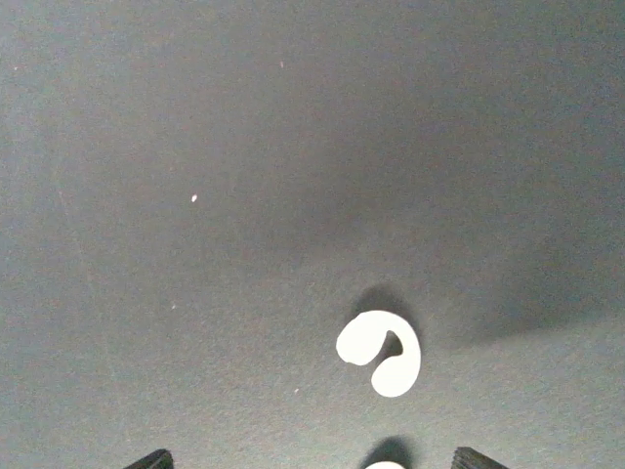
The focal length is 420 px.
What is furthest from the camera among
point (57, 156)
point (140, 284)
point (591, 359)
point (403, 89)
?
point (57, 156)

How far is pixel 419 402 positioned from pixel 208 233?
0.105 m

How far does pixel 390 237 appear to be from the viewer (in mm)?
154

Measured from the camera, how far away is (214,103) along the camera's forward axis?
0.596 ft

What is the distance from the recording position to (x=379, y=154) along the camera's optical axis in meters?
0.157

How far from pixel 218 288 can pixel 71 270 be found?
0.269 feet

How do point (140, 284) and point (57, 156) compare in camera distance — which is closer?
point (140, 284)

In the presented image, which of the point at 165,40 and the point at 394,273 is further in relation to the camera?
the point at 165,40

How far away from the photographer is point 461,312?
0.475 ft

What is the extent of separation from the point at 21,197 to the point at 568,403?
0.256 metres

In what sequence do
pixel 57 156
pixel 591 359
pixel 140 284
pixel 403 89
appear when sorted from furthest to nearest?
pixel 57 156, pixel 140 284, pixel 403 89, pixel 591 359

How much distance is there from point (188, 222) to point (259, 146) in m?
0.045

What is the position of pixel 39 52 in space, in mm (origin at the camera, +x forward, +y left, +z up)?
(218, 145, 97)

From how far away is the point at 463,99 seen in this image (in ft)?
0.490

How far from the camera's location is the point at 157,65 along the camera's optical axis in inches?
7.58

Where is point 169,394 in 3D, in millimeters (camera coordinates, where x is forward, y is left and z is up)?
(179, 61, -68)

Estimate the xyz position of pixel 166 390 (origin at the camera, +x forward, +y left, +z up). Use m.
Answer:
(0.179, 0.063, -0.067)

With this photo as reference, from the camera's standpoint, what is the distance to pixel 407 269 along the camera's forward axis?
0.496 ft

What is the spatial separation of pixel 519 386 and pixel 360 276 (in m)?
0.063

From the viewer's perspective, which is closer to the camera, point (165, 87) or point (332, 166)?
point (332, 166)

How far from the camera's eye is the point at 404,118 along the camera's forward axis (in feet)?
0.510

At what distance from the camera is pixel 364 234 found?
0.157m

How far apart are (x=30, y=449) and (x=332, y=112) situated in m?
0.214
